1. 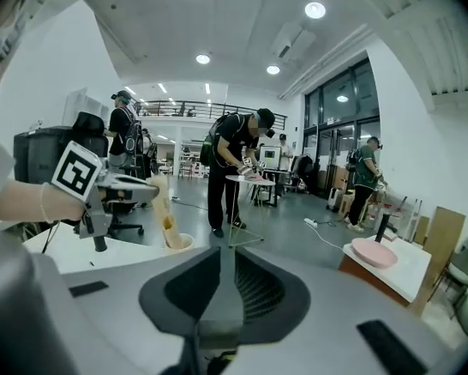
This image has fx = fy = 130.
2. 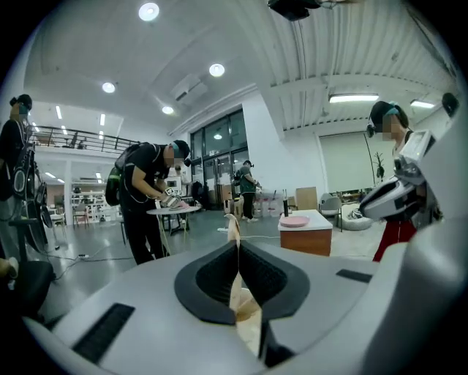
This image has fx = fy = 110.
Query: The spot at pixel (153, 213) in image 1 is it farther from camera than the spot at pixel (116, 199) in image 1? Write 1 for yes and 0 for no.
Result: 1
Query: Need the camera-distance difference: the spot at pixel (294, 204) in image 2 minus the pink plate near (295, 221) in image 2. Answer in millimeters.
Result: About 2326 mm.
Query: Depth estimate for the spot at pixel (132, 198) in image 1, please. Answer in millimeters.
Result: About 203 mm.
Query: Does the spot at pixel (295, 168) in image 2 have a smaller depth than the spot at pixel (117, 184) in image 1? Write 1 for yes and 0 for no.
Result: 0
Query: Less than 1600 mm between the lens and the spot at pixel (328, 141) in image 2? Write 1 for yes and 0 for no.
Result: 0
